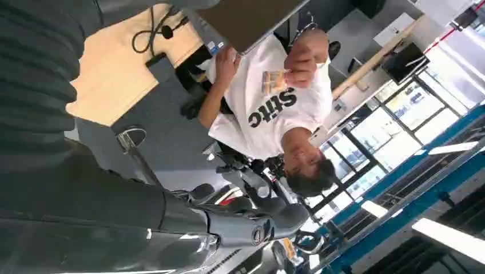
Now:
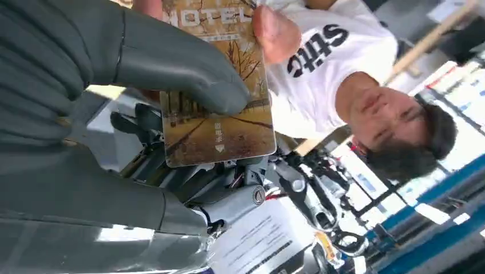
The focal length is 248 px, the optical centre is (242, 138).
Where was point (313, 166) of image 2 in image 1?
[273, 168]
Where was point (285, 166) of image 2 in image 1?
[250, 173]
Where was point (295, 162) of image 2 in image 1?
[259, 169]
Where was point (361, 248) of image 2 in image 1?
[318, 246]
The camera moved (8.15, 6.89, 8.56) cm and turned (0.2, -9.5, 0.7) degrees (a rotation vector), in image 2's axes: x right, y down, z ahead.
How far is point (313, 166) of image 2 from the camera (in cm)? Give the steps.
Match in image 1: (273, 168)
Lens distortion: small
Corrected for the turn = (273, 168) rotated by (-0.2, 9.5, -0.7) degrees = (316, 169)
Disparity in x = 316 - 313 = 3 px, too small to triangulate
Depth ≈ 431.5 cm
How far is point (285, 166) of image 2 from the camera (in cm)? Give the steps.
Match in image 1: (250, 173)
Lens distortion: small
Corrected for the turn = (250, 173) rotated by (-0.2, 9.5, -0.7) degrees = (292, 174)
Disparity in y = 174 - 166 = 8 px, too small to triangulate
Depth ≈ 181.3 cm
